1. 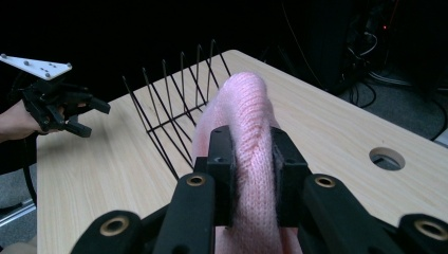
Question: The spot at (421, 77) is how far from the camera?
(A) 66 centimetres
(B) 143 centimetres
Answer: B

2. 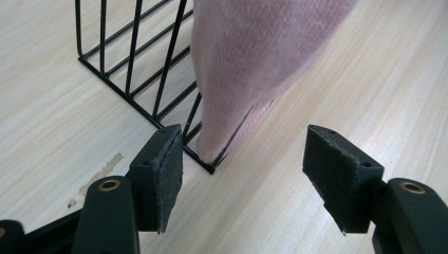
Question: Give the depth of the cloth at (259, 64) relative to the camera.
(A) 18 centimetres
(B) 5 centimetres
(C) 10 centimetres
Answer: C

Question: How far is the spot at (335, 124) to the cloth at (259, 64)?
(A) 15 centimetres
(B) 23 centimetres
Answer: A

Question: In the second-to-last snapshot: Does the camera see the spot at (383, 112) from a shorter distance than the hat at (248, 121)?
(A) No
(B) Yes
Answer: A

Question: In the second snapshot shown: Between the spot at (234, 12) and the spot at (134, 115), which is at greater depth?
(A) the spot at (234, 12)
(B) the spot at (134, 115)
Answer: B

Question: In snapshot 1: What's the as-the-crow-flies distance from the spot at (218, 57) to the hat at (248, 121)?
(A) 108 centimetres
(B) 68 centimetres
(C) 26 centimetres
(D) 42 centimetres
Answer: B

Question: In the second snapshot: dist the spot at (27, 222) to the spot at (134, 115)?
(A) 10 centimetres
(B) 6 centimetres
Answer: A

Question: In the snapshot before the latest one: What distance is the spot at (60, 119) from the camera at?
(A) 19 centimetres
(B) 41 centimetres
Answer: B

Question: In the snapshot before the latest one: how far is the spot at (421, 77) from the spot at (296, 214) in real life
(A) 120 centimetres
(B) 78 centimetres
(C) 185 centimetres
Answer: C

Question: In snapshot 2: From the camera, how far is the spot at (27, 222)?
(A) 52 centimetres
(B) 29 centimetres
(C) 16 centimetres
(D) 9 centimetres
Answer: C

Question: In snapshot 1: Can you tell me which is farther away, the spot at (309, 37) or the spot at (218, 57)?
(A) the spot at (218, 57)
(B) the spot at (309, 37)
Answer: B

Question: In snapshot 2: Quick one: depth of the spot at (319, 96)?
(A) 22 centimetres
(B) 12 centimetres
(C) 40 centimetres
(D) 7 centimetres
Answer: A

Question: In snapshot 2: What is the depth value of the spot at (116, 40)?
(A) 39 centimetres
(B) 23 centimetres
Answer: B

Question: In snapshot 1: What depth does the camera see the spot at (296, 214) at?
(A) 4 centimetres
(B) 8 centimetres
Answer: B

